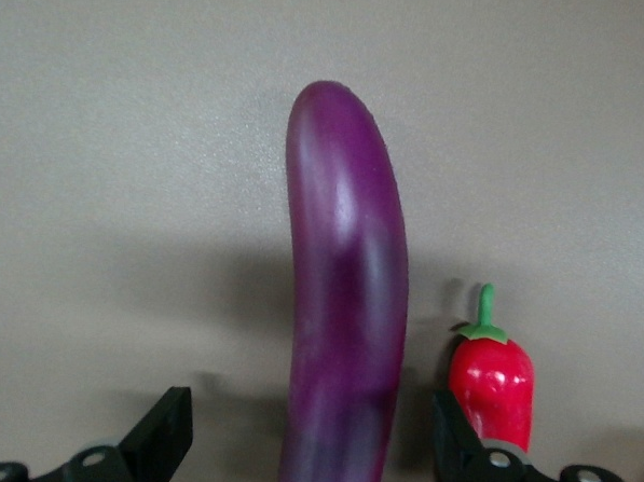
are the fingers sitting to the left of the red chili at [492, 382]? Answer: yes
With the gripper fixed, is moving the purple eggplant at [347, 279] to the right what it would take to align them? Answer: no
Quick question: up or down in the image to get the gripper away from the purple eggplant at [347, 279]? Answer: down
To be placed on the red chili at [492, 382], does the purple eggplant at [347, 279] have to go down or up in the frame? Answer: down
